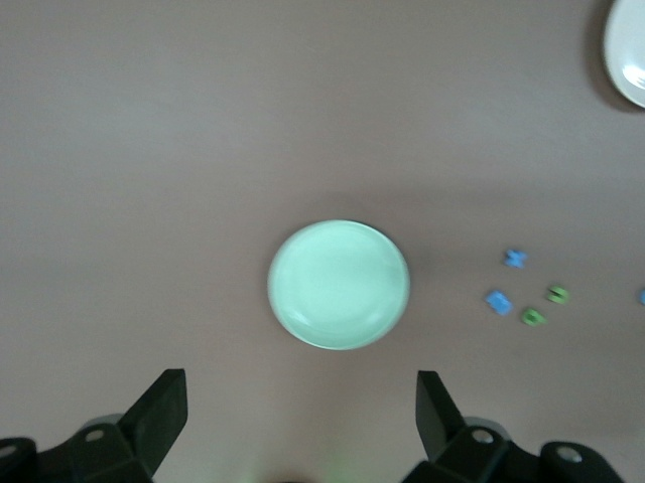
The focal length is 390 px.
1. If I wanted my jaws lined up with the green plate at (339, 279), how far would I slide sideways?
Something like 3.0cm right.
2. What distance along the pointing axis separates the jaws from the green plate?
It's 42.8cm.
